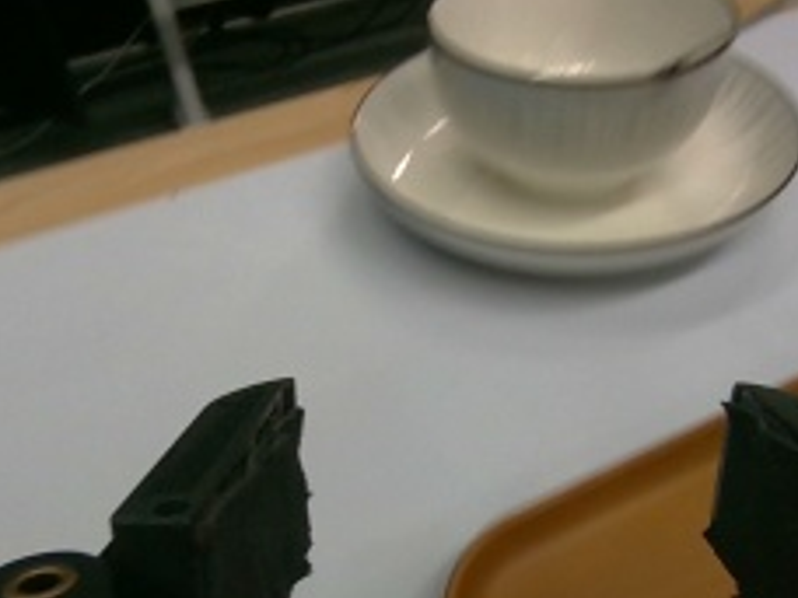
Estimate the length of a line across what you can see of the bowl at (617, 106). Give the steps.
Physical span ≈ 9.7 cm
Edge pixels: (439, 94), (715, 94)
Apparent span = 715 - 439 = 276 px
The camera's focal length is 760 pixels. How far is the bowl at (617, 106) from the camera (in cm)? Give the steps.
Distance = focal length · physical span / apparent span = 760 · 9.7 / 276 = 26.7 cm
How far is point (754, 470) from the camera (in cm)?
9.5
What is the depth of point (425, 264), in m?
0.30
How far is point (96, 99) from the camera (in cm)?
172.9
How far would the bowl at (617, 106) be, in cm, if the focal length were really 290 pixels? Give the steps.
Distance = focal length · physical span / apparent span = 290 · 9.7 / 276 = 10.2 cm
